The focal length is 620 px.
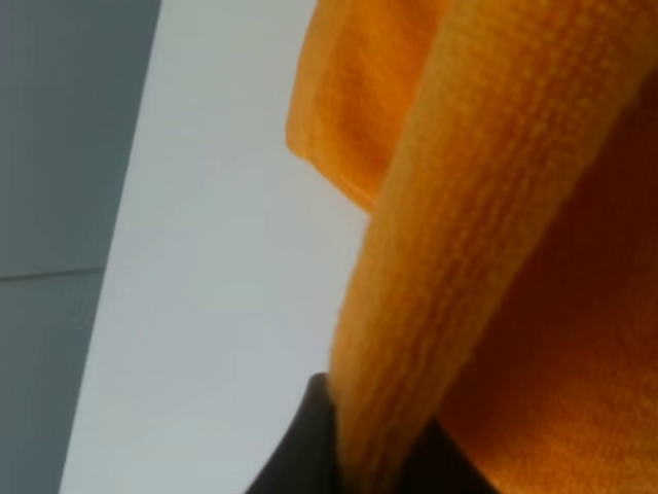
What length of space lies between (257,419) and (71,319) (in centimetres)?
30.9

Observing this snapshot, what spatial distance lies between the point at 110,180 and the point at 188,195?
0.702 ft

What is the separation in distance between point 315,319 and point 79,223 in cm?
30.6

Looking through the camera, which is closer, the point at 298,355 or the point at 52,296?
the point at 298,355

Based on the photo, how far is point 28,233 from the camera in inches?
18.30

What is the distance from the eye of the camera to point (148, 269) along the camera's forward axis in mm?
330

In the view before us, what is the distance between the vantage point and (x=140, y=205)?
33.0 cm

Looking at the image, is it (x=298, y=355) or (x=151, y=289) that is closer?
(x=298, y=355)

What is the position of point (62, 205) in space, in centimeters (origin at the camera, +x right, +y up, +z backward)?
(-19.9, 2.9, -47.2)

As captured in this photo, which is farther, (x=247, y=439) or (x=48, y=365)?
(x=48, y=365)

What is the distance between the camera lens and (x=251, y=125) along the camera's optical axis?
0.27m

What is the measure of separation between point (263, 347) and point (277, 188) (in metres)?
0.07

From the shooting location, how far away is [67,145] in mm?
453

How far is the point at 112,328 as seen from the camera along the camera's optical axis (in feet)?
1.18

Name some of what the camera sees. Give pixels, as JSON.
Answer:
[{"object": "towel", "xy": [464, 206]}]

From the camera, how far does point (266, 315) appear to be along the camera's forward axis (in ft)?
0.89

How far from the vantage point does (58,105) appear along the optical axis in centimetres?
43.6

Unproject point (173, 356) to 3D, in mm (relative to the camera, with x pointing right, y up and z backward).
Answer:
(-79, -58, -321)
